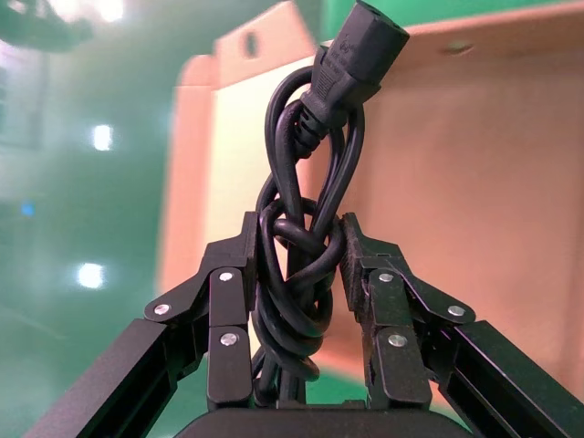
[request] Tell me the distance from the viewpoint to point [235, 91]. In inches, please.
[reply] 15.8 inches
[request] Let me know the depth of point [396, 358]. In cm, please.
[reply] 9.3 centimeters
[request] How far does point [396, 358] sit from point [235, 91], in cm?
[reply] 35.7 centimeters
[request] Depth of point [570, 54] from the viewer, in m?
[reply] 0.262 meters
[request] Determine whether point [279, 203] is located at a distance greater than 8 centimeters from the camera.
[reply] yes
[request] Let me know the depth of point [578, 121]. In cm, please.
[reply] 25.8 centimeters
